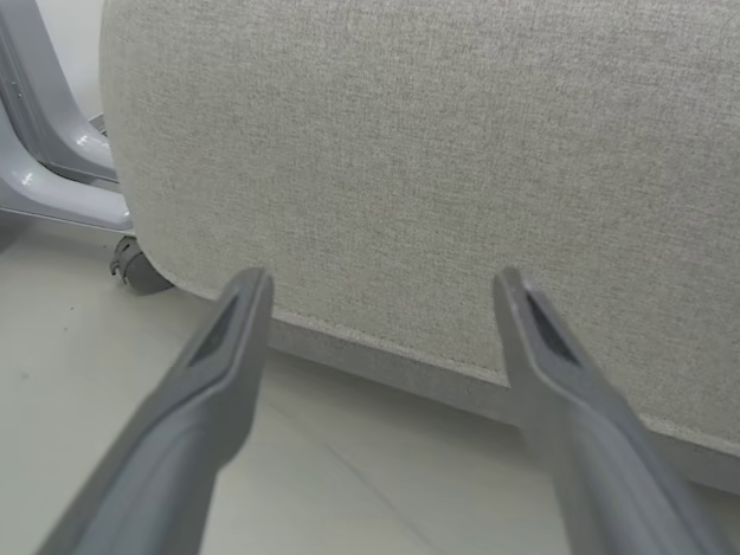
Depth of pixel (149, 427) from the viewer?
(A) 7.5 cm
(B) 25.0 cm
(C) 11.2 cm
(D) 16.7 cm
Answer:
(A) 7.5 cm
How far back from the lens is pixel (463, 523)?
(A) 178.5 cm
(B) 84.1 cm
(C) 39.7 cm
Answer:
(C) 39.7 cm
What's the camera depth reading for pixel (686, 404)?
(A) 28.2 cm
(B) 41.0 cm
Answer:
(A) 28.2 cm
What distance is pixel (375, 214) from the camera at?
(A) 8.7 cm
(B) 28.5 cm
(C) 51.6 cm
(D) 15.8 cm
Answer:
(B) 28.5 cm
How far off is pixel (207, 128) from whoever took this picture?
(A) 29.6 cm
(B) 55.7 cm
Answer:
(A) 29.6 cm
